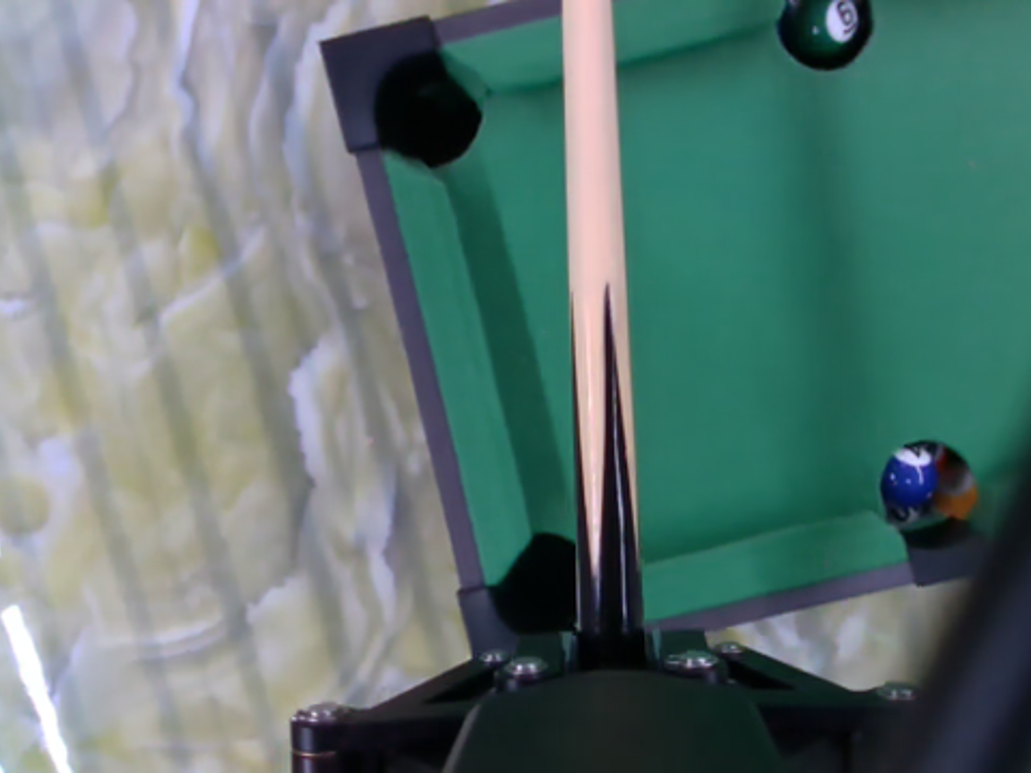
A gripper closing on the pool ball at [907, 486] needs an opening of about two centimetres.
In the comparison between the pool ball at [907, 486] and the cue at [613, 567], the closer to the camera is the cue.
